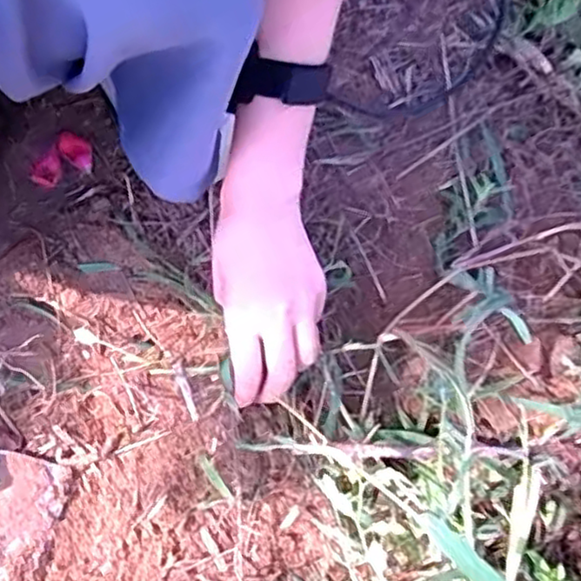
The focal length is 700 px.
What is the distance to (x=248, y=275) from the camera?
0.434 metres

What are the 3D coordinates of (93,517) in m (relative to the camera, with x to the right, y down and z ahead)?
(-0.149, 0.172, 0.501)

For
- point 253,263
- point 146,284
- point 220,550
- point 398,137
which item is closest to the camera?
point 253,263

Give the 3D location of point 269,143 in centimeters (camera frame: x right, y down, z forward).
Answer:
(-1.6, -8.9, 43.4)

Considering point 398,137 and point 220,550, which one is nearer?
point 220,550

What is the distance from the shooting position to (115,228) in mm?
552

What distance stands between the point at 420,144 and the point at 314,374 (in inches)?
8.74

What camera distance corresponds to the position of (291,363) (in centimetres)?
45.1

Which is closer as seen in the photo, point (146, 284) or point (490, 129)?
point (146, 284)

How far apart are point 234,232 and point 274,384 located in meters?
0.102

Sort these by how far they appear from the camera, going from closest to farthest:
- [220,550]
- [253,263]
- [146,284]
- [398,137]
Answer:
[253,263] → [220,550] → [146,284] → [398,137]

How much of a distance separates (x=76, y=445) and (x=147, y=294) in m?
0.133

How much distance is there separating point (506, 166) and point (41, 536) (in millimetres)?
469

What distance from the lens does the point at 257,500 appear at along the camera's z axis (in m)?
0.520

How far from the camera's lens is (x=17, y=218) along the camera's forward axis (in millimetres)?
555

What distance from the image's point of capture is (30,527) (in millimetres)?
480

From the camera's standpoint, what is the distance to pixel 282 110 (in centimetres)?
42.7

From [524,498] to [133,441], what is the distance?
0.947 feet

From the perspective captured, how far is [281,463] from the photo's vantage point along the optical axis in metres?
0.529

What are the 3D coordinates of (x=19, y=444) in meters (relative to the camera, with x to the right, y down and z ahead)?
(-0.204, 0.116, 0.490)

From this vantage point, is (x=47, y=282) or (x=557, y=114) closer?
(x=47, y=282)

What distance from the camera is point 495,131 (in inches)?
24.61

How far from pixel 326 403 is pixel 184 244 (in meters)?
0.167
